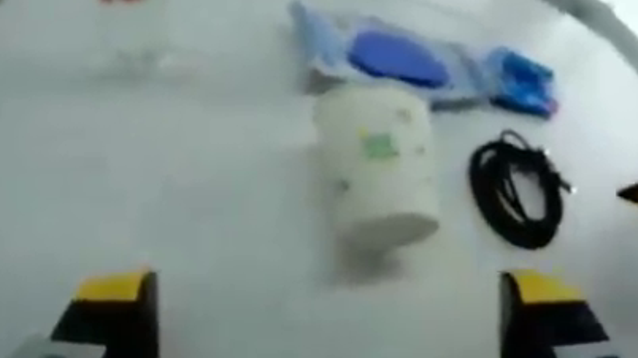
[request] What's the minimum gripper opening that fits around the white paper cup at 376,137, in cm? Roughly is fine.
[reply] 6 cm
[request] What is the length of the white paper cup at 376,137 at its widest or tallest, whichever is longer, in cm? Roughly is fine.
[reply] 9 cm
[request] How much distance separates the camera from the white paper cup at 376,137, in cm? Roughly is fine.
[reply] 17 cm
